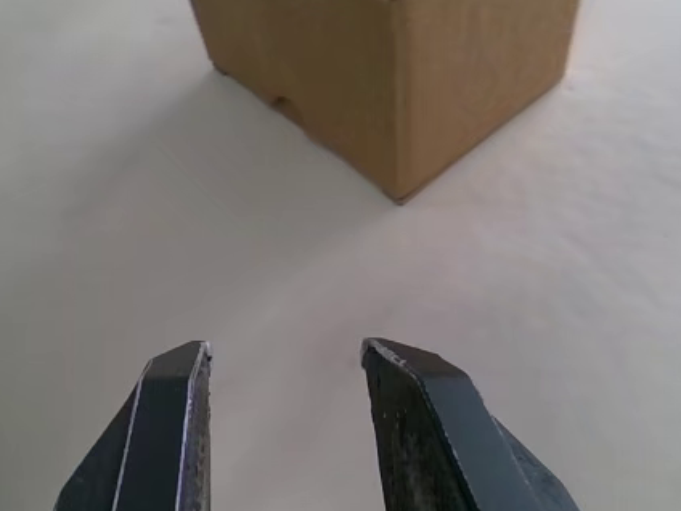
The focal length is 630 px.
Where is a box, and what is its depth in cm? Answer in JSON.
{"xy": [400, 42], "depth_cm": 16.1}
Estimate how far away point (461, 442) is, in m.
0.067
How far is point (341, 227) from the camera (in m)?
0.214
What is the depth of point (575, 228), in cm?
19.0
